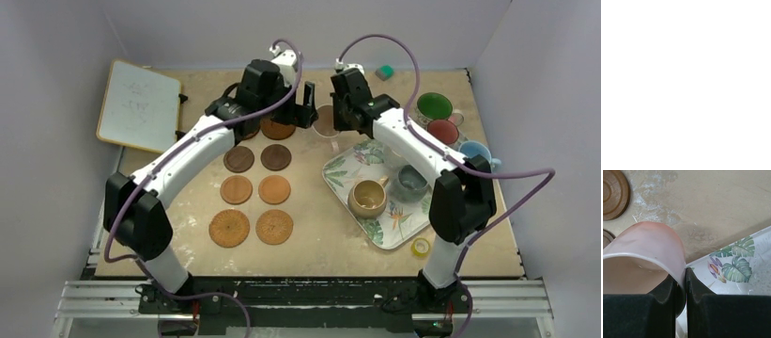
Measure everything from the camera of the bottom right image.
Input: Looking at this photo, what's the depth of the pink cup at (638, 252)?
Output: about 9.7 cm
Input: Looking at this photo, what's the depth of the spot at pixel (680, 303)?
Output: about 11.8 cm
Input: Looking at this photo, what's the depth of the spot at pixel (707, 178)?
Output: about 26.9 cm
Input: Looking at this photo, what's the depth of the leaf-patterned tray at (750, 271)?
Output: about 28.7 cm
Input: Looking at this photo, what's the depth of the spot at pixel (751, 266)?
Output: about 28.5 cm
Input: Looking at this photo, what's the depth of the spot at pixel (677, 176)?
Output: about 26.8 cm
